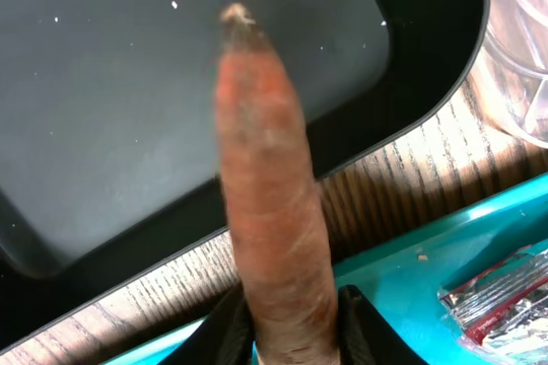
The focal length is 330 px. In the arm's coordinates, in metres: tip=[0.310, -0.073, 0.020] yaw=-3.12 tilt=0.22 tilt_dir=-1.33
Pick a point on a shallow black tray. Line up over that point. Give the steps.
Shallow black tray: at (434, 28)
Going straight down, the gripper lands at: (294, 300)
Error right in the picture ≈ 0.034 m
Error up in the picture ≈ 0.073 m
Picture right, in the arm's axes = (cos(yaw), sin(yaw)) = (cos(-3.12), sin(-3.12)) = (-1.000, -0.022)
Picture up, in the arm's axes = (-sin(yaw), cos(yaw)) = (0.022, -1.000)
Move = error right × picture right + error up × picture up = 0.034 × (-1.000, -0.022) + 0.073 × (0.022, -1.000) = (-0.032, -0.074) m
Goal = tip + move = (0.310, -0.073) + (-0.032, -0.074) = (0.278, -0.147) m
Length of the move = √((-0.032)² + (-0.074)²) = 0.081 m
Lined up already (within 0.02 m)? 0.081 ≥ 0.02, so no
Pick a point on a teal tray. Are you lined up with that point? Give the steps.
Teal tray: at (430, 260)
Going straight down, the gripper lands at: (294, 300)
Error right in the picture ≈ 0.048 m
Error up in the picture ≈ 0.001 m
Picture right, in the arm's axes = (cos(yaw), sin(yaw)) = (cos(-3.12), sin(-3.12)) = (-1.000, -0.022)
Picture up, in the arm's axes = (-sin(yaw), cos(yaw)) = (0.022, -1.000)
Move = error right × picture right + error up × picture up = 0.048 × (-1.000, -0.022) + 0.001 × (0.022, -1.000) = (-0.048, -0.002) m
Goal = tip + move = (0.310, -0.073) + (-0.048, -0.002) = (0.262, -0.075) m
Length of the move = √((-0.048)² + (-0.002)²) = 0.048 m
Lined up (within 0.02 m)? 0.048 ≥ 0.02, so no
